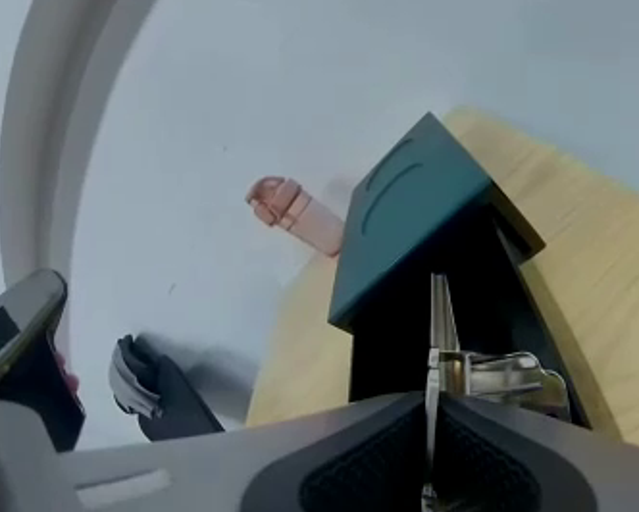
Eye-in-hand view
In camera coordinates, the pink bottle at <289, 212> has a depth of 0.51 m.
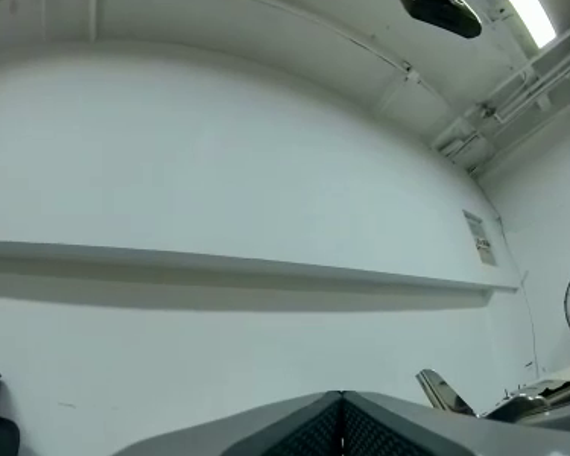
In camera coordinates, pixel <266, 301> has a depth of 0.93 m.
